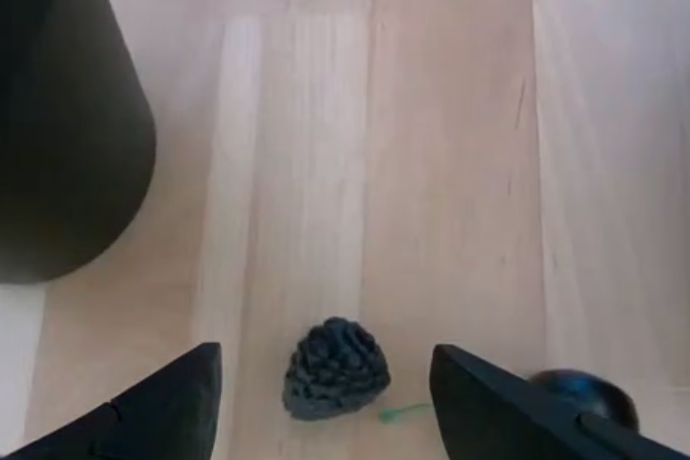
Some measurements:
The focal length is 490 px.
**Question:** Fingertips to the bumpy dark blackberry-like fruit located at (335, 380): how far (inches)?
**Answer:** ~0.3 in

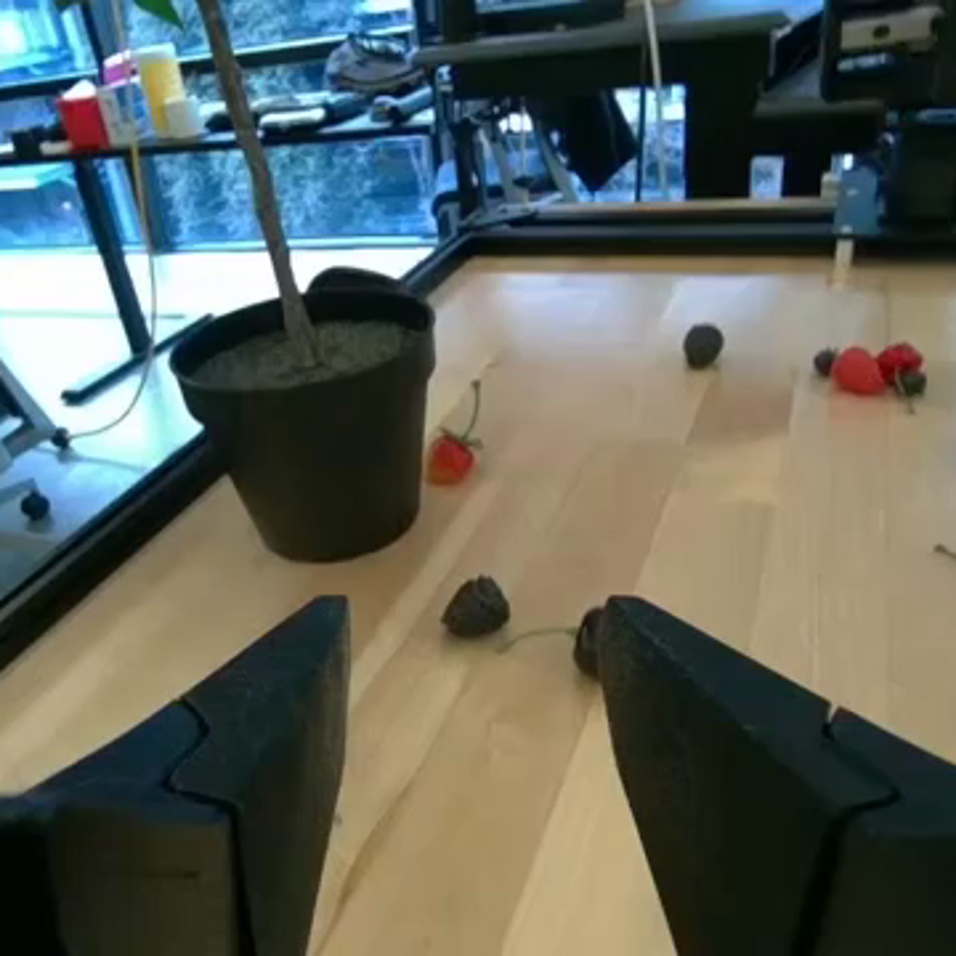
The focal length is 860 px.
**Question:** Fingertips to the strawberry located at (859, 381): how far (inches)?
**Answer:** ~16.9 in

